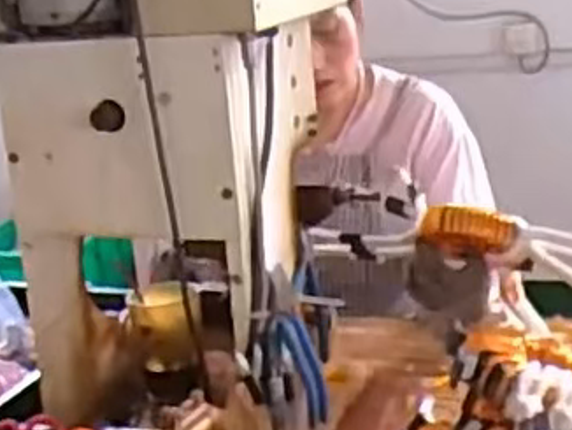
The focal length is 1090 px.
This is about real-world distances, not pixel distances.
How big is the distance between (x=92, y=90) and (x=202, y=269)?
418mm

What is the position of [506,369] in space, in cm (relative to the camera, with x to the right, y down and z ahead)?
(17.5, 12.2, 87.4)

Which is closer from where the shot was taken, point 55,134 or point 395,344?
point 55,134

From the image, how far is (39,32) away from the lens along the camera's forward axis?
3.468ft

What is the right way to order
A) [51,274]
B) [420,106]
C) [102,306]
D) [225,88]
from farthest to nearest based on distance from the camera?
[420,106] → [102,306] → [51,274] → [225,88]

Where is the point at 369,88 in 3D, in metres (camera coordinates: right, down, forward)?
(0.120, -0.183, 1.567)

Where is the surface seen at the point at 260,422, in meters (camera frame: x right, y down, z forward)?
(-0.022, 0.177, 0.940)

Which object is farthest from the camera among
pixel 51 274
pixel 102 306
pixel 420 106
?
pixel 420 106

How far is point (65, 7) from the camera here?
103.0cm

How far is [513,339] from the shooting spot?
3.054 feet

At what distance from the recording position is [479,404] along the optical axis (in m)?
0.892

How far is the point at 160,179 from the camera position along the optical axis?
0.996 m

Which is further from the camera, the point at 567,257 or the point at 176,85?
the point at 567,257

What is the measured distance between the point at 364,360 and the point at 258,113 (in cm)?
39.9

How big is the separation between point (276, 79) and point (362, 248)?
340 millimetres

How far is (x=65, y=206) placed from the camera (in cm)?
106.3

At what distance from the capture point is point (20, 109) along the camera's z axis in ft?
3.384

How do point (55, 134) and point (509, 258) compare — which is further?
point (509, 258)

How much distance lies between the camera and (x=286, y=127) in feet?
3.539

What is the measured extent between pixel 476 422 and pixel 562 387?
0.077 meters

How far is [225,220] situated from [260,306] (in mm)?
92

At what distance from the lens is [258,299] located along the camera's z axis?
3.383 feet

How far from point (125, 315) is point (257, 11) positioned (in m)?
0.441
